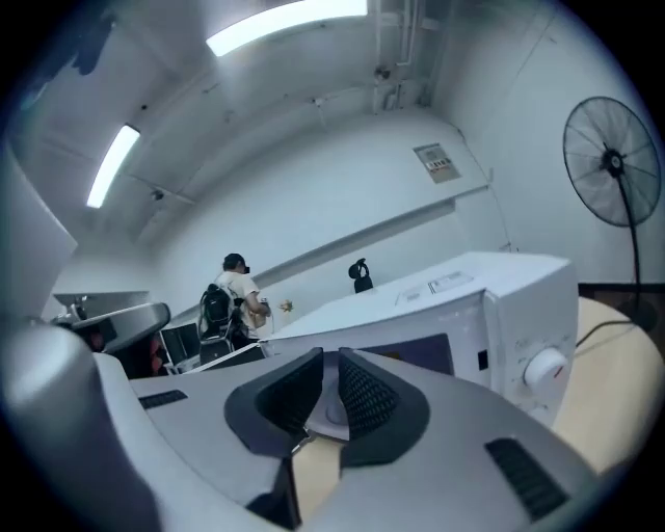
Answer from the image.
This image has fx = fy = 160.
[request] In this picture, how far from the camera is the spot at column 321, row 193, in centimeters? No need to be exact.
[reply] 168cm
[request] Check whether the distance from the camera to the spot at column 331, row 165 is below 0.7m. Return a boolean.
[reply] false
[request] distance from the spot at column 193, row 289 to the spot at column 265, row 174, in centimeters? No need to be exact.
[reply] 195cm
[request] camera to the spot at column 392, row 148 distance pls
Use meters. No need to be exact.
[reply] 1.61m
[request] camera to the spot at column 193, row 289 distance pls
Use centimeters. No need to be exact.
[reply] 186cm
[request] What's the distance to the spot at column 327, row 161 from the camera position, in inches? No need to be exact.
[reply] 66in
